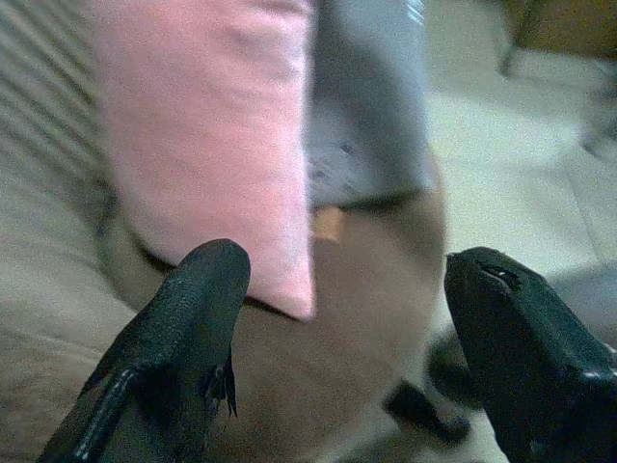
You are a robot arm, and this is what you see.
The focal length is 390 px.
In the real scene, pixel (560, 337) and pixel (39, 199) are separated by 47.7 cm, point to point.
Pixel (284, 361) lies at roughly 41.9 cm from the camera.
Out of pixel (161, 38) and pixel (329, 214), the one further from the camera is pixel (329, 214).
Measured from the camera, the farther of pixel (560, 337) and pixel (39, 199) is pixel (39, 199).
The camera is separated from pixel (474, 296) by 8.7 cm.
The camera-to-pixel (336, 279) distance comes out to 46.9 cm.
